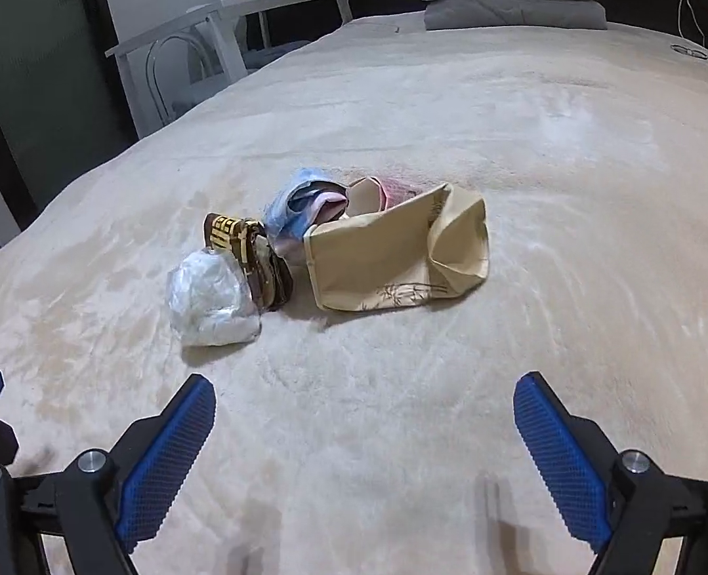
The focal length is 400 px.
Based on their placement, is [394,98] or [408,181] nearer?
[408,181]

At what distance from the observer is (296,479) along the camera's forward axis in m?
0.169

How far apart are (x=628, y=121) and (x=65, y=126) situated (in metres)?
1.621

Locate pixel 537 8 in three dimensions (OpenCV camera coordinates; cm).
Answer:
(59.4, -90.2, 97.9)

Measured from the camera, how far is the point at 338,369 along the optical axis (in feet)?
0.660

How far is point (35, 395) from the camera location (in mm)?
224

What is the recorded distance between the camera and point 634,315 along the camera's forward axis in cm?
18.0

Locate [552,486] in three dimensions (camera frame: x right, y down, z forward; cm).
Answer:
(4.9, 5.0, 8.4)

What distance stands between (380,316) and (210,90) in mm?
1458

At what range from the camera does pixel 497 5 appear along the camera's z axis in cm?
102.3

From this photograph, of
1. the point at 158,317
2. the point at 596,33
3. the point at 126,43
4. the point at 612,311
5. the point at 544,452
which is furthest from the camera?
the point at 126,43

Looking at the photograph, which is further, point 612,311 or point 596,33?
point 596,33

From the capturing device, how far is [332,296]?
0.691 feet

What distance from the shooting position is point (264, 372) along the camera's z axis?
21.3 centimetres

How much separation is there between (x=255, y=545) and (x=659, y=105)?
0.608 m

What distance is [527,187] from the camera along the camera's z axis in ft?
0.885

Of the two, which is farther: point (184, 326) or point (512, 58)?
point (512, 58)

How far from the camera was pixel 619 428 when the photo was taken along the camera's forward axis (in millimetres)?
142

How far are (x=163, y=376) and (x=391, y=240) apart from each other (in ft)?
0.525

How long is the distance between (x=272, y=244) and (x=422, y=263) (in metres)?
0.082

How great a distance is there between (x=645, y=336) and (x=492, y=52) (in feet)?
2.405

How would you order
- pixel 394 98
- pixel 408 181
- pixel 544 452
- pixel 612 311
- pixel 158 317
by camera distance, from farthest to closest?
pixel 394 98 > pixel 408 181 > pixel 158 317 > pixel 612 311 > pixel 544 452

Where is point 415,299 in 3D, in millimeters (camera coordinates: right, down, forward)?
(32, 7, 207)
